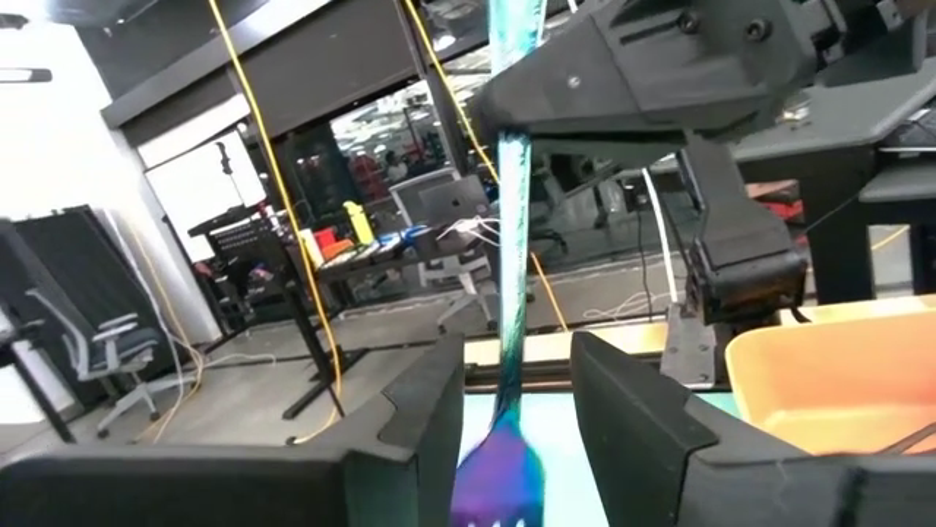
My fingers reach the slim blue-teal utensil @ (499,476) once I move 0.3 cm left, 3.4 cm down and 0.4 cm back.
